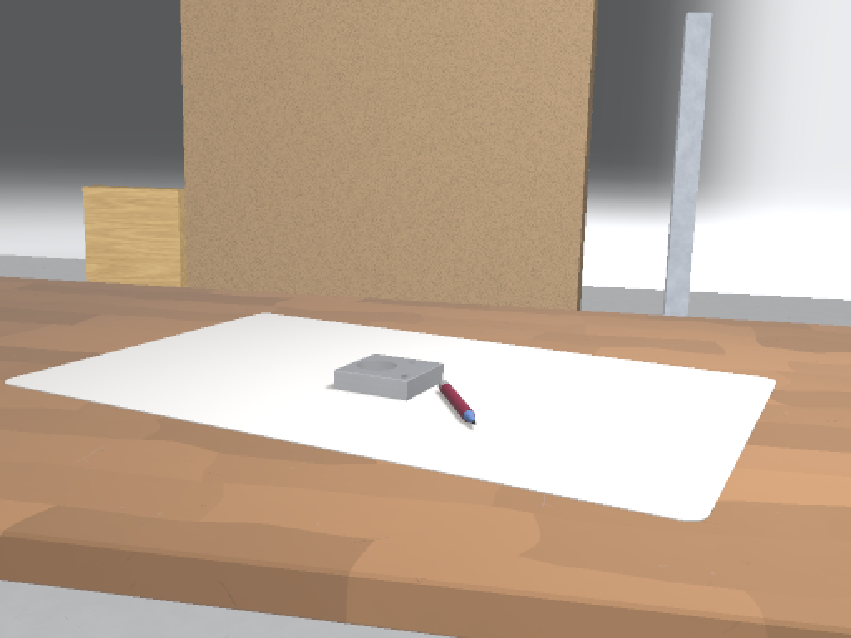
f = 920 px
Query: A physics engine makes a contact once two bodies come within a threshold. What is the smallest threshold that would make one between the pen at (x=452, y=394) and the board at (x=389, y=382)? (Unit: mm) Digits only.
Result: 10
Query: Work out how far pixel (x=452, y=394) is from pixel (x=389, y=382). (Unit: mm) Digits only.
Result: 54
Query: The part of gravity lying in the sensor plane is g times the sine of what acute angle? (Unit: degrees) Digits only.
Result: 79
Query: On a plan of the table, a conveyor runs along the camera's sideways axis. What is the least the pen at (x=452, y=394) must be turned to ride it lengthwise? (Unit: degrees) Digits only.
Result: 78
